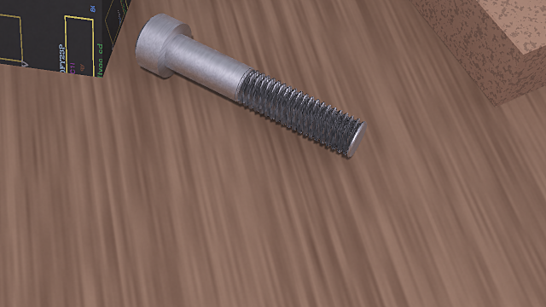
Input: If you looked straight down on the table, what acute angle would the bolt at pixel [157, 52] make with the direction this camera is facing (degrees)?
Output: 60
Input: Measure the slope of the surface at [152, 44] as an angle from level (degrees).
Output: 40
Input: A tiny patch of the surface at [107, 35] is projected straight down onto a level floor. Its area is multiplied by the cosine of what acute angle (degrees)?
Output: 90
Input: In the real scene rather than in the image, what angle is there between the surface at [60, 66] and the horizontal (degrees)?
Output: 54
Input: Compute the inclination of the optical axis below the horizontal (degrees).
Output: 60
